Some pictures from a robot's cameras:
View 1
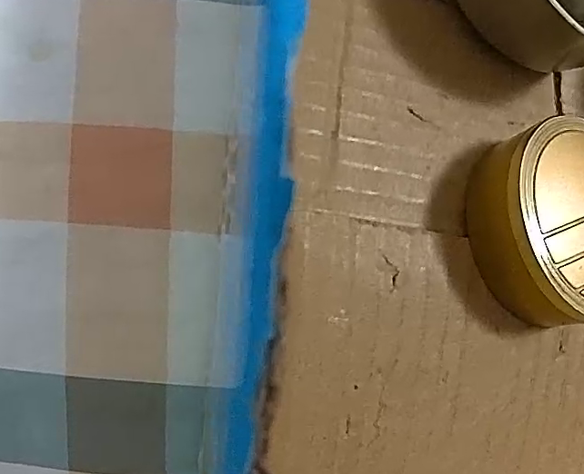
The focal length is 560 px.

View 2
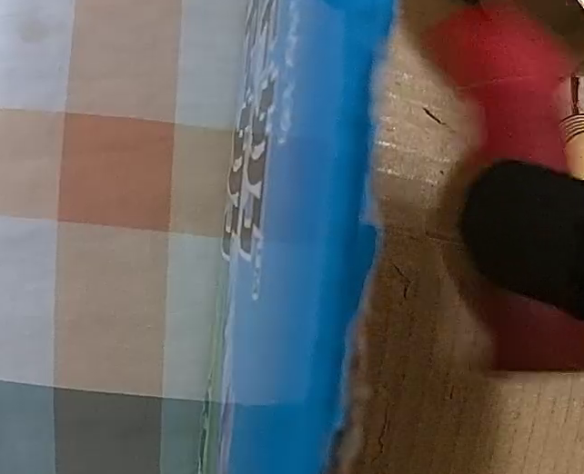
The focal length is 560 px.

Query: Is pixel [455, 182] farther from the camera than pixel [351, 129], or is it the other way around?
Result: Pixel [455, 182].
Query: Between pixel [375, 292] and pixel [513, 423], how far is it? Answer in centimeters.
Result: 6.9cm.
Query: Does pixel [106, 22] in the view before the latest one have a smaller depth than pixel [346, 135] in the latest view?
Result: No.
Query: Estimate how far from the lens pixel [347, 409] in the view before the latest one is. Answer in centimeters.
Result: 16.3cm.
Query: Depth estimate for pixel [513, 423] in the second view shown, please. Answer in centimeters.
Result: 16.9cm.
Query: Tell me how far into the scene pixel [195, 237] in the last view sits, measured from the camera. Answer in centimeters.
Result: 14.8cm.
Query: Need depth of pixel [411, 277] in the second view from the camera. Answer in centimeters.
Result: 16.0cm.
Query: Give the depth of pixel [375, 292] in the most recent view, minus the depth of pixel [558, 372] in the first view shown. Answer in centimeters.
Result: -2.6cm.
